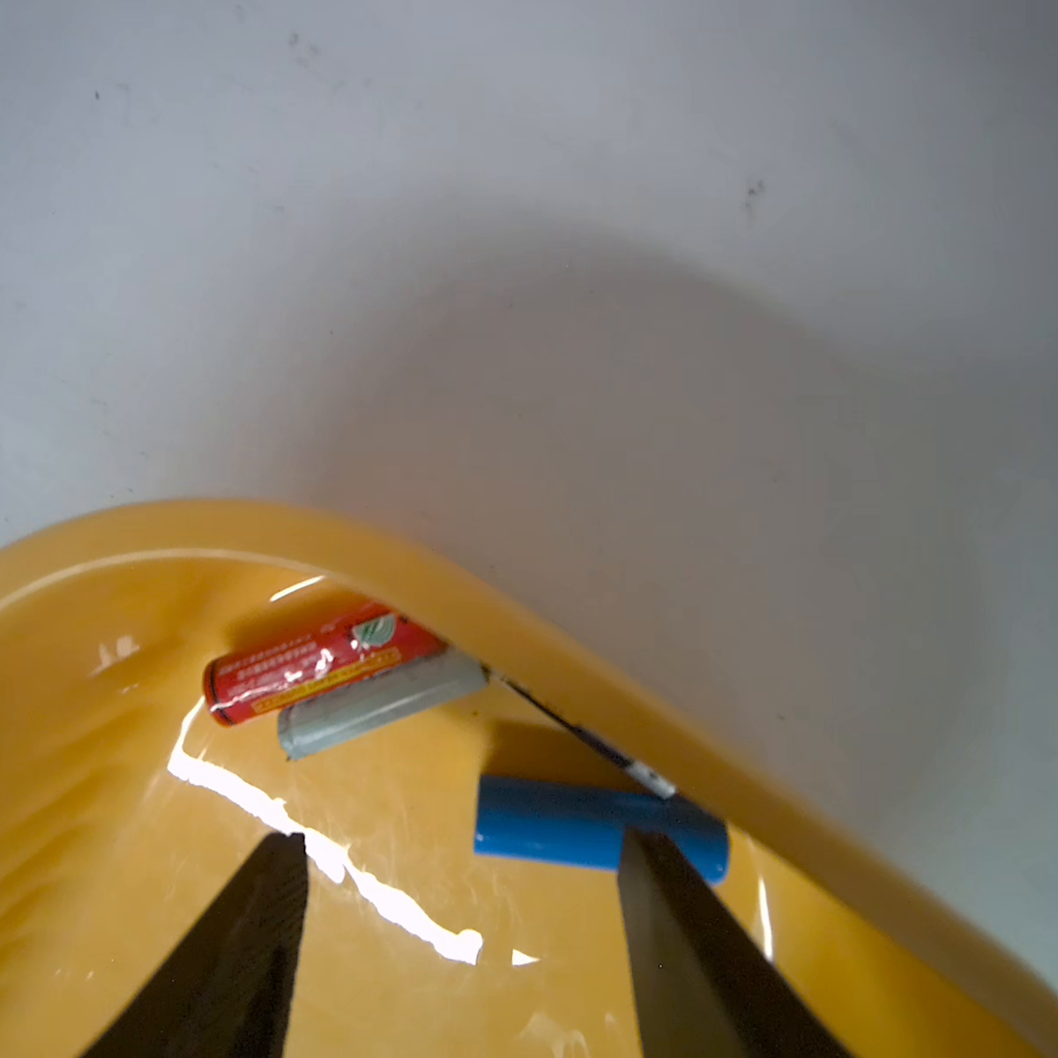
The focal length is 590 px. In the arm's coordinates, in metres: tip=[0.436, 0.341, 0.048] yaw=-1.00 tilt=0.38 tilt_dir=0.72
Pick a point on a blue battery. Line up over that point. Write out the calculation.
Blue battery: at (545, 819)
Where the gripper would land: (466, 772)
Offset right in the image ≈ 0.016 m
Offset up in the image ≈ -0.005 m
Image right, in the arm's axes = (cos(yaw), sin(yaw)) = (cos(-1.00), sin(-1.00)) = (0.540, -0.841)
Image up, in the arm's axes = (-sin(yaw), cos(yaw)) = (0.841, 0.540)
Move = offset right × image right + offset up × image up = 0.016 × (0.540, -0.841) + (-0.005) × (0.841, 0.540) = (0.004, -0.016) m
New position = tip + move = (0.436, 0.341) + (0.004, -0.016) = (0.440, 0.325) m
Distance to move = √(0.004² + (-0.016)²) = 0.016 m
Lined up before moving (within 0.02 m)? 0.016 < 0.02, so yes
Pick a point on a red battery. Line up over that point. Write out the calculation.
Red battery: at (319, 664)
Where the gripper would land: (466, 772)
Offset right in the image ≈ -0.028 m
Offset up in the image ≈ 0.023 m
Image right, in the arm's axes = (cos(yaw), sin(yaw)) = (cos(-1.00), sin(-1.00)) = (0.540, -0.841)
Image up, in the arm's axes = (-sin(yaw), cos(yaw)) = (0.841, 0.540)
Move = offset right × image right + offset up × image up = -0.028 × (0.540, -0.841) + 0.023 × (0.841, 0.540) = (0.004, 0.036) m
New position = tip + move = (0.436, 0.341) + (0.004, 0.036) = (0.440, 0.377) m
Distance to move = √(0.004² + 0.036²) = 0.036 m
Lined up before moving (within 0.02 m)? 0.036 ≥ 0.02, so no
